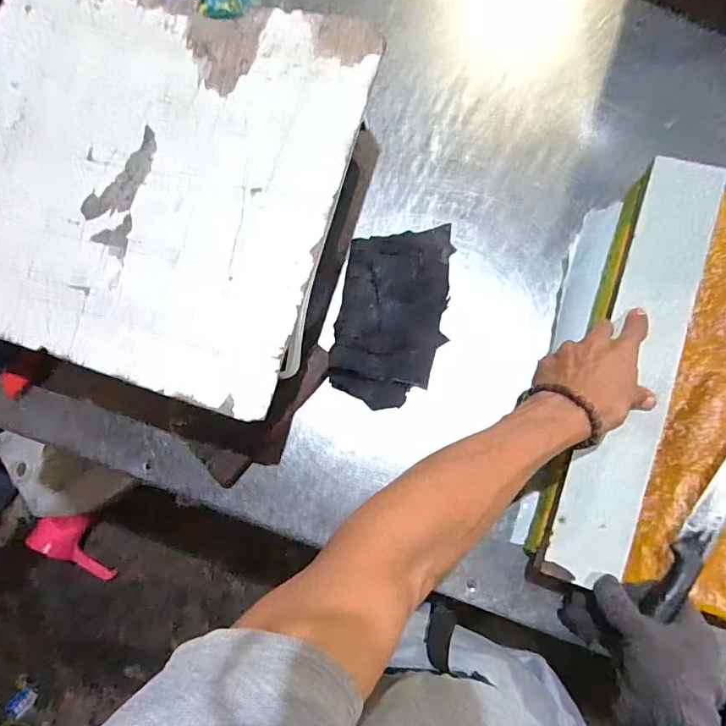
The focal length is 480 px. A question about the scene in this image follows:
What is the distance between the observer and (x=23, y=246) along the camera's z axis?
0.50 metres

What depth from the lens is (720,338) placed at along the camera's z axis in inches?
21.03

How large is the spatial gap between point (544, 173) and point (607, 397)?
0.32m

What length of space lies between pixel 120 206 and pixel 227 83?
174mm

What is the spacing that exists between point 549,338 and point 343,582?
40.2 cm

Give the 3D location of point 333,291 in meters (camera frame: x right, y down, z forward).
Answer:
(-0.040, -0.086, 0.609)

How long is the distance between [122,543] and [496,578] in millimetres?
1256

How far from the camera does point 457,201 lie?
62.1 centimetres

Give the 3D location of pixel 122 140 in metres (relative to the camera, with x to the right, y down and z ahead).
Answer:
(-0.263, -0.238, 0.523)

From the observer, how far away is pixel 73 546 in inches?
49.25

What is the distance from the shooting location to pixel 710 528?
0.45 m

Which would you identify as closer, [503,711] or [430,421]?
[503,711]

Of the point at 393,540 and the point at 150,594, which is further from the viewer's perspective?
the point at 150,594

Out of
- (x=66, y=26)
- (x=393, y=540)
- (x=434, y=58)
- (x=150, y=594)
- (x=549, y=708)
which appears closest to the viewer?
(x=393, y=540)

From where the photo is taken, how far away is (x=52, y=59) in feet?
1.78

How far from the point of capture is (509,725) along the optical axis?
34.1cm

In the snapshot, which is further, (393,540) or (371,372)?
(371,372)

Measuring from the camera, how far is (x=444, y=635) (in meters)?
0.45

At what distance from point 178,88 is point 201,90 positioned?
26 mm

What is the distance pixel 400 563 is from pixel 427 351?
30.8 centimetres

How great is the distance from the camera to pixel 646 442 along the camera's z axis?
489 mm

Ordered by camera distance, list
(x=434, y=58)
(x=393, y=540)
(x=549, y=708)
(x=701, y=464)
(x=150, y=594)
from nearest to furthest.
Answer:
(x=393, y=540) < (x=549, y=708) < (x=701, y=464) < (x=434, y=58) < (x=150, y=594)

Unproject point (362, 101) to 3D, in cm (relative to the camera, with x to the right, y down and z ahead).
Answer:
(-0.4, -25.4, 50.5)
